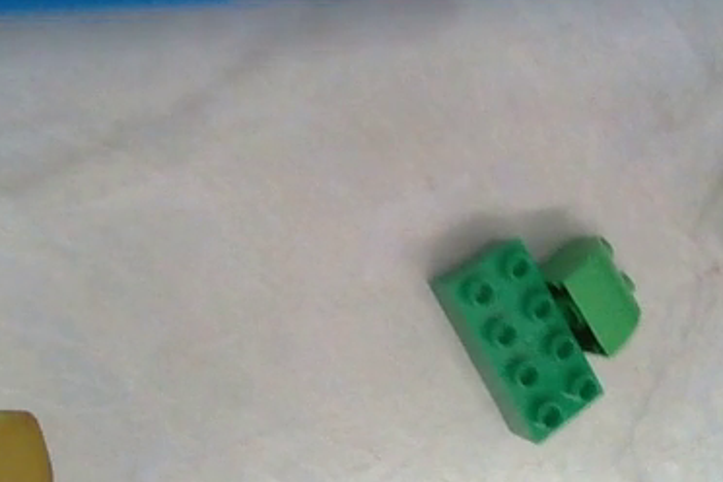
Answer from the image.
Question: Are my fingertips within 10 cm of the green brick at (517,341)?
Answer: no

